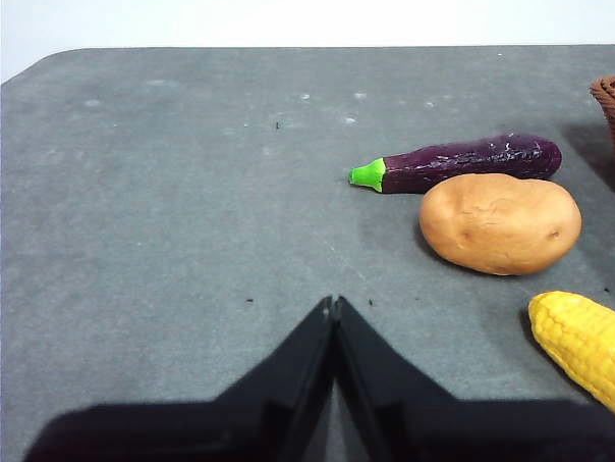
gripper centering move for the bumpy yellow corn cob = 4.8 inches right / 2.3 inches down
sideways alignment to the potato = 3.6 inches right
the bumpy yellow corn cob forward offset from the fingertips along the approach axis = 2.5 inches
